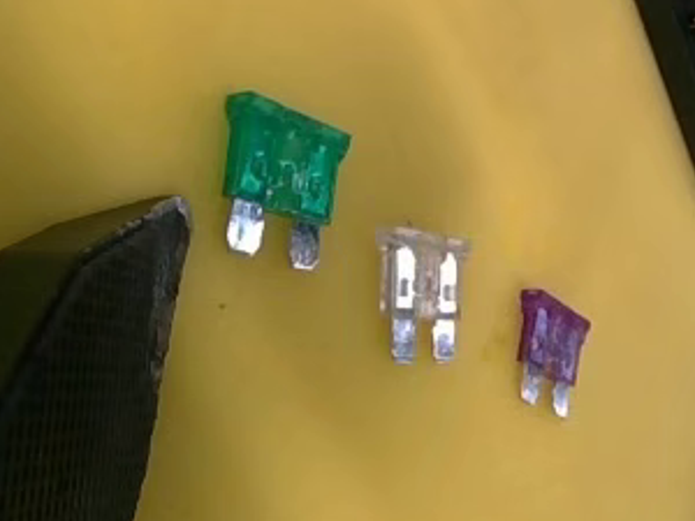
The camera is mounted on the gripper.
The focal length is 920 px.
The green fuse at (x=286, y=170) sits 0.112 meters from the camera.
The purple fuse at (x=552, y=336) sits 0.157 meters from the camera.
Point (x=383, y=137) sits 0.134 meters from the camera.
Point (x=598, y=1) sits 0.202 meters from the camera.
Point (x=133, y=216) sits 0.085 meters from the camera.
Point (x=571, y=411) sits 0.163 meters from the camera.
